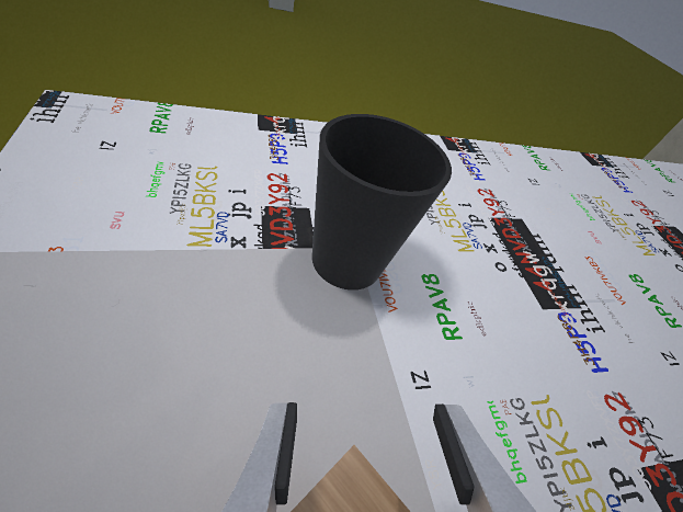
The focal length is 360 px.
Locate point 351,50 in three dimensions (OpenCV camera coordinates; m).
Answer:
(0.060, -1.260, 2.230)

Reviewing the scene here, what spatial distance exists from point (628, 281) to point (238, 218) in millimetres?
313

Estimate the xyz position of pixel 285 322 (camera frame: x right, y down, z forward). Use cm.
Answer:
(-3.1, 3.7, 20.4)

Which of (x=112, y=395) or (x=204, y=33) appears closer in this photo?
(x=112, y=395)

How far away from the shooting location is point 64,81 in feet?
4.525

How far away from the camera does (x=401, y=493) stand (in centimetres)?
16.2

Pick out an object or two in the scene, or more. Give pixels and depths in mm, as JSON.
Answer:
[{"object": "cup", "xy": [365, 209], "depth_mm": 169}]

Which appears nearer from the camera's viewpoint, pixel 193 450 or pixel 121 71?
pixel 193 450

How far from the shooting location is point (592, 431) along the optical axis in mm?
203

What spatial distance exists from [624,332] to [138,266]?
32.4cm

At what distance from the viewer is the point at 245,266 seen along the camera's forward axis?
0.223 m

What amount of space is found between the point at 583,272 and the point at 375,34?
2727 mm

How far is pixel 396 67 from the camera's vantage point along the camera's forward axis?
2.217 meters

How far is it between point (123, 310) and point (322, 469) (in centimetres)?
12.7

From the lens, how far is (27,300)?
0.592 feet

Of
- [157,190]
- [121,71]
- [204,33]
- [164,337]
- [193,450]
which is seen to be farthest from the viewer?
[204,33]

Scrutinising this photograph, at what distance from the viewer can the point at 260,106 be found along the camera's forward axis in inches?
61.93

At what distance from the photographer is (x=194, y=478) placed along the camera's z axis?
149 millimetres
